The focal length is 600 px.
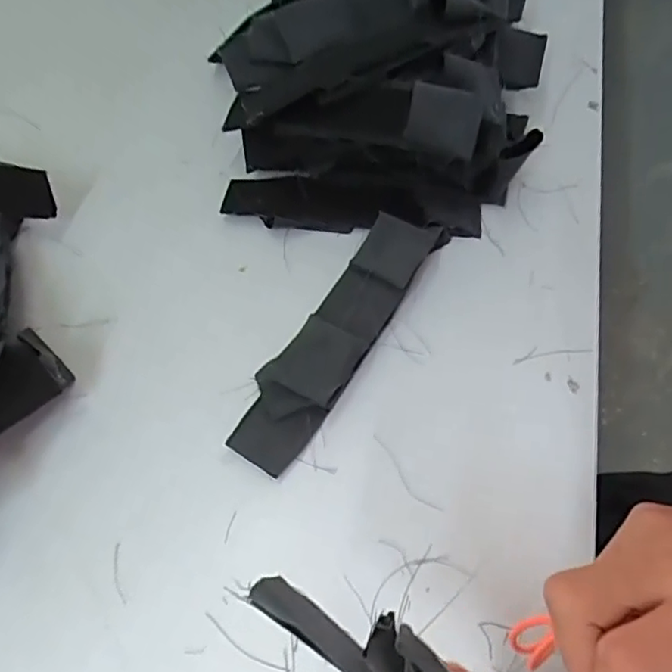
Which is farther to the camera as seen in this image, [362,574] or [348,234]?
[348,234]

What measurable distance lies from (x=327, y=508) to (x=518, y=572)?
0.114m

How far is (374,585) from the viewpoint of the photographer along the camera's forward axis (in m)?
0.342

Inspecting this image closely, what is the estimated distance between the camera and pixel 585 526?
34.4cm

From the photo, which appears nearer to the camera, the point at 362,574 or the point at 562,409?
the point at 362,574

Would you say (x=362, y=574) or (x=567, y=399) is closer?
(x=362, y=574)

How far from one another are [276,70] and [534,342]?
0.281 metres

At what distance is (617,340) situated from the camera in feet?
4.065

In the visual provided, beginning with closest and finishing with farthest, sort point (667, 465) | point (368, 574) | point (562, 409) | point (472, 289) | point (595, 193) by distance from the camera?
1. point (368, 574)
2. point (562, 409)
3. point (472, 289)
4. point (595, 193)
5. point (667, 465)

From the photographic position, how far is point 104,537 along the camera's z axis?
1.187ft

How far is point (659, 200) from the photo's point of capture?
5.036ft

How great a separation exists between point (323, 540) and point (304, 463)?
0.158ft

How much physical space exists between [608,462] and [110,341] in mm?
1067

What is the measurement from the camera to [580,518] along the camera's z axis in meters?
0.345

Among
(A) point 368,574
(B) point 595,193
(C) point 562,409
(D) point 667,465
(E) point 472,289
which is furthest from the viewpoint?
(D) point 667,465

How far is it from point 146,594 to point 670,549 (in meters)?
0.275

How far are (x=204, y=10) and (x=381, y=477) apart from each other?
471 mm

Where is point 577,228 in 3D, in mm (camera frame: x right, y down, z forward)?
(185, -82, 459)

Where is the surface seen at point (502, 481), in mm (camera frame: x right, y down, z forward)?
(101, 88, 364)

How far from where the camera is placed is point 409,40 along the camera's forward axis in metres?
0.428

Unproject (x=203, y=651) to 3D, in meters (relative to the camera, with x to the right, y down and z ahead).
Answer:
(-0.072, 0.172, 0.328)

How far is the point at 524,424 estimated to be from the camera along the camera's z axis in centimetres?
38.2

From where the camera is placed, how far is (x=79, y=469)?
38.2cm
